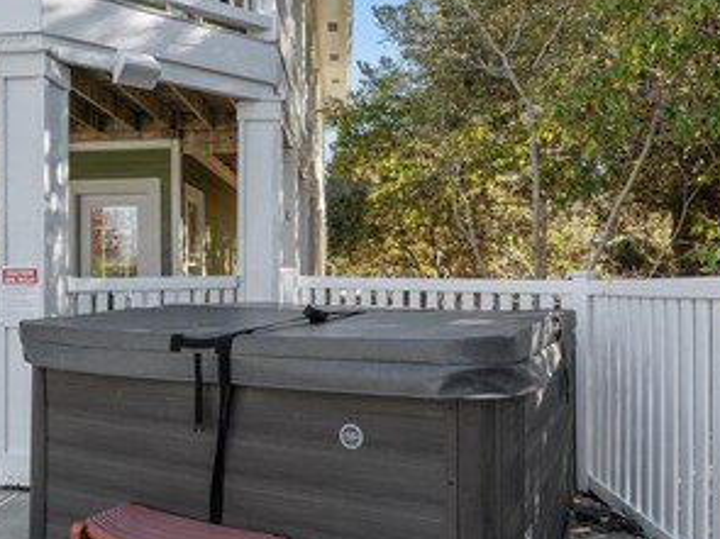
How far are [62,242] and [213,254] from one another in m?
6.75

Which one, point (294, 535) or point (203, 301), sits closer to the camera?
point (294, 535)

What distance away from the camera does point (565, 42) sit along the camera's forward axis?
719 cm

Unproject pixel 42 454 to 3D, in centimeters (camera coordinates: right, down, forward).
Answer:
(-130, 76, 311)

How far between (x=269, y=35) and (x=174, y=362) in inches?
141

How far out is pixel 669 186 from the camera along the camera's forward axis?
743 centimetres

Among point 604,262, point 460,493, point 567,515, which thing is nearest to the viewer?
point 460,493

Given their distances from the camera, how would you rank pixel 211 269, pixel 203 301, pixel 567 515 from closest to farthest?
pixel 567 515, pixel 203 301, pixel 211 269

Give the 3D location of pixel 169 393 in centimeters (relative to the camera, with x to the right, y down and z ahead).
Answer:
(-69, 45, 278)

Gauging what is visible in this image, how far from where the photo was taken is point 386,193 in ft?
32.9

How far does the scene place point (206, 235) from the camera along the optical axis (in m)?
10.6

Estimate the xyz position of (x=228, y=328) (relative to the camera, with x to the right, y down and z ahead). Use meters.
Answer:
(-0.49, 0.22, 2.88)

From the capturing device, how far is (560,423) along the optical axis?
3.41 metres

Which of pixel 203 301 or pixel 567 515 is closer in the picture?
pixel 567 515

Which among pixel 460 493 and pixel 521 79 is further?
pixel 521 79

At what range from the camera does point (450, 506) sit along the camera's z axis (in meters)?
2.30

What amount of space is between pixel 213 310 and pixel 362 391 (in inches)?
56.5

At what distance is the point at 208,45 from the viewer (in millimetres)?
5286

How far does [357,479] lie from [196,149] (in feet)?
22.0

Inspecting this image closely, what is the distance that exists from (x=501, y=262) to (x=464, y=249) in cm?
74

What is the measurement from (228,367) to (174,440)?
0.39 meters

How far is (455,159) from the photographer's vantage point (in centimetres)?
829

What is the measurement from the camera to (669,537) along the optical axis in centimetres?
347
